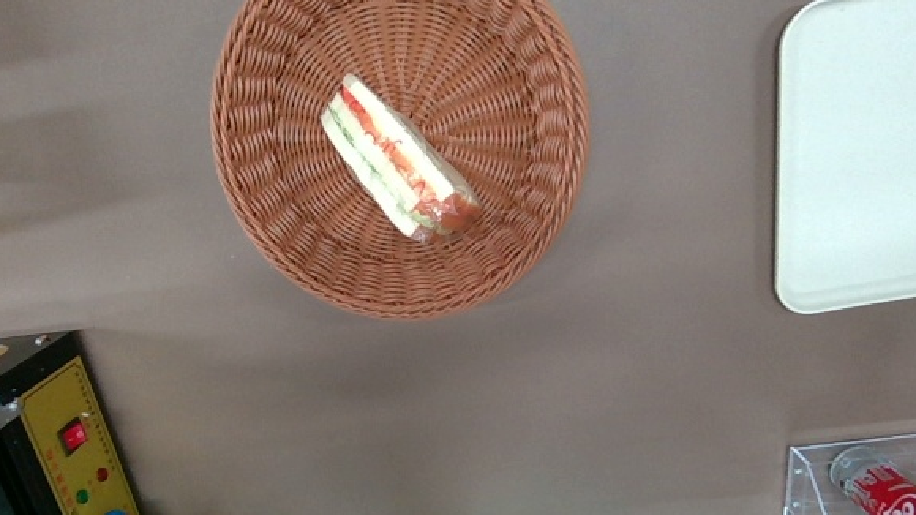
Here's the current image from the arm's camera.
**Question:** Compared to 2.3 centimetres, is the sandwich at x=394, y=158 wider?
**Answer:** yes

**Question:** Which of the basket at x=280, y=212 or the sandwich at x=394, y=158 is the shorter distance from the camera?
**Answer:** sandwich

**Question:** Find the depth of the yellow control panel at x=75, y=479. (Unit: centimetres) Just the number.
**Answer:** 56.1

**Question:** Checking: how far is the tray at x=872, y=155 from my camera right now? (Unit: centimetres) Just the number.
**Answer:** 52.5

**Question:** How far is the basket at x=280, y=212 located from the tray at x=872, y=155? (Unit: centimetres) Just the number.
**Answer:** 51.2

